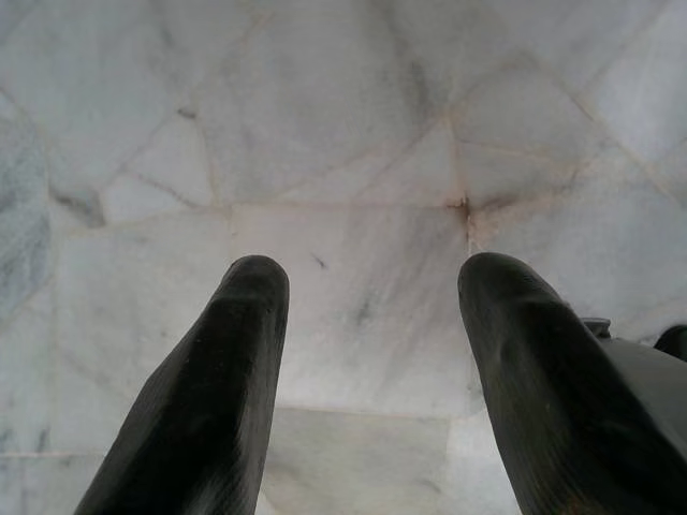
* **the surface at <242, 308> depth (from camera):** 2.9 inches.
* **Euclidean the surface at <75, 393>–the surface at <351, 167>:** 24.2 inches.
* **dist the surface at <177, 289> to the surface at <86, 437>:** 12.5 inches.
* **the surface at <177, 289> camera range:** 28.2 inches.
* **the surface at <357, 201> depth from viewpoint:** 26.1 inches.
